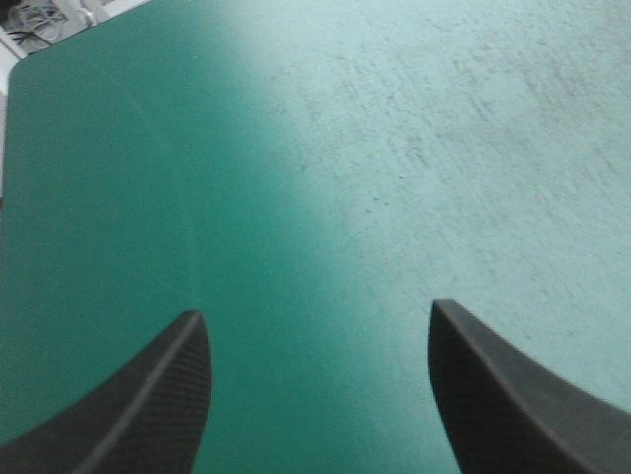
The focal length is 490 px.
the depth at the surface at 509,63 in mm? 454 millimeters.
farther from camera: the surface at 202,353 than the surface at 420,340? No.
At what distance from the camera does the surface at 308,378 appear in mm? 357 millimeters.
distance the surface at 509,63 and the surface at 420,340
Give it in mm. 273 millimeters.
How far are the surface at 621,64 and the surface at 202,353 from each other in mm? 451 millimeters.
